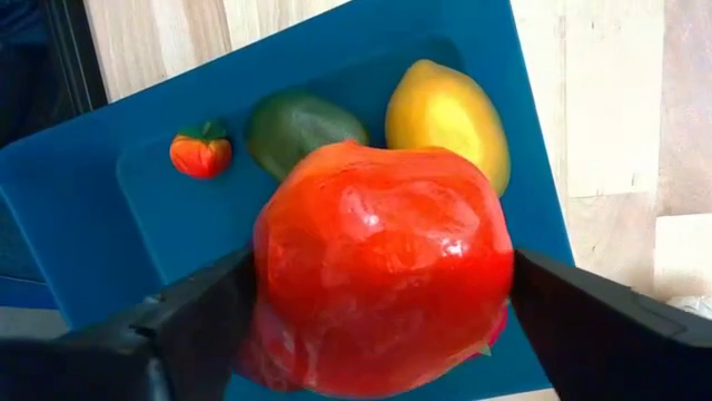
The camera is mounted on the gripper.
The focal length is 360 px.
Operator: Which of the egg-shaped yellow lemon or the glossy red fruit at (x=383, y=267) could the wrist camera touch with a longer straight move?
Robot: The egg-shaped yellow lemon.
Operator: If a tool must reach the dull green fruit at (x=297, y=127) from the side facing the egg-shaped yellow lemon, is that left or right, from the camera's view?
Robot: Right.
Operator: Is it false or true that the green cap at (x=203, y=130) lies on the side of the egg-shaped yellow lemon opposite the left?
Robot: False.
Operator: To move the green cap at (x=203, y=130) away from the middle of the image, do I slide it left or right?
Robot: Left.
